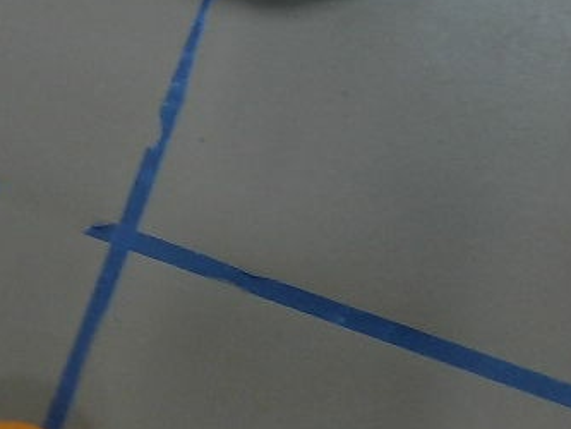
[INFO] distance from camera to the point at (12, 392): 15.3 inches
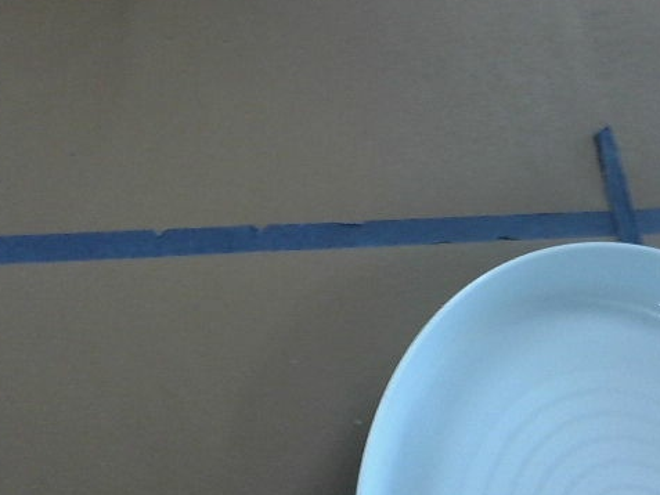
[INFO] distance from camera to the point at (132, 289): 8.1 inches
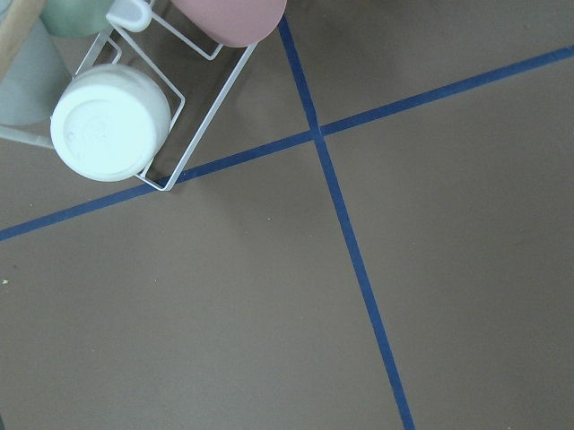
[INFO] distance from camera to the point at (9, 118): 11.6 inches
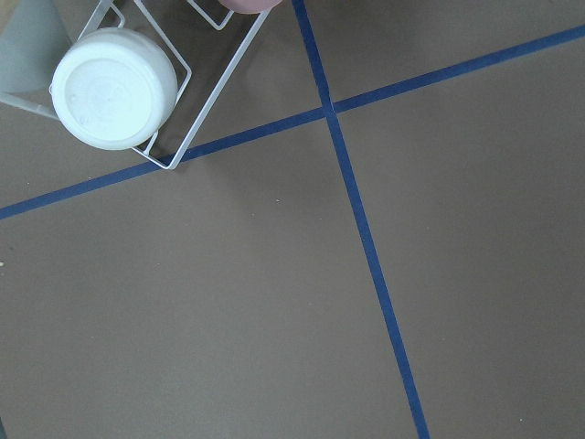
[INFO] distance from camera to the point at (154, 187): 15.5 inches
